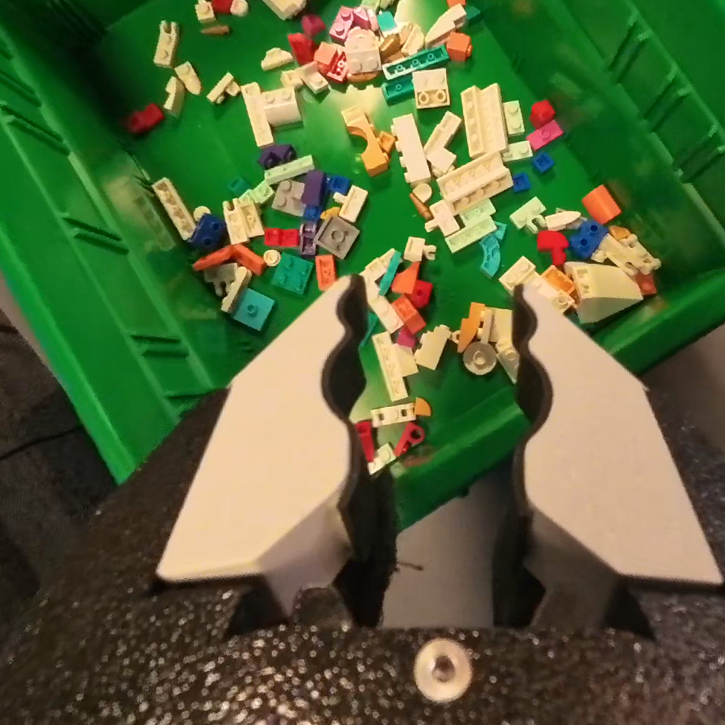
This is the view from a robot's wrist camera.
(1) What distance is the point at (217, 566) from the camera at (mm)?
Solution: 68 mm
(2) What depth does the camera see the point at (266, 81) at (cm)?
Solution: 24.3 cm
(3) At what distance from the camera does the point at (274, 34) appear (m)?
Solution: 0.243 m
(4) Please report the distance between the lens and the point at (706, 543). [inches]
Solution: 2.4 in
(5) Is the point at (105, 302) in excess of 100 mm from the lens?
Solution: yes
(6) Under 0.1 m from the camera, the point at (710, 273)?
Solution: no
